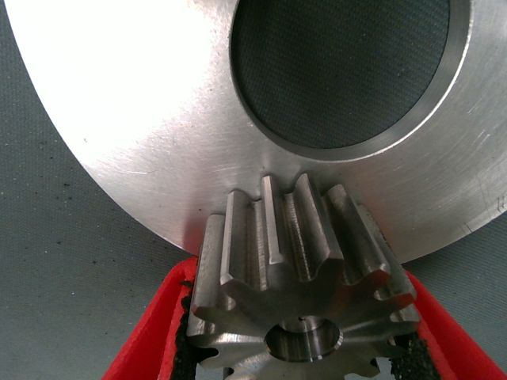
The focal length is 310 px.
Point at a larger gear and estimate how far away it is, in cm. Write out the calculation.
Pixel: (303, 293)
Opposite edges: (197, 277), (406, 277)
Apparent size = 406 - 197 = 209 px
Actual size ≈ 4.4 cm
Distance = focal length × actual size / apparent size = 310 × 4.4 / 209 = 6.5 cm
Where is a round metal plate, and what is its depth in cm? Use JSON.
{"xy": [132, 79], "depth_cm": 6.4}
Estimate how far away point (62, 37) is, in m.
0.061
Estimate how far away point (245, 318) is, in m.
0.063
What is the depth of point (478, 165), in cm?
7.9
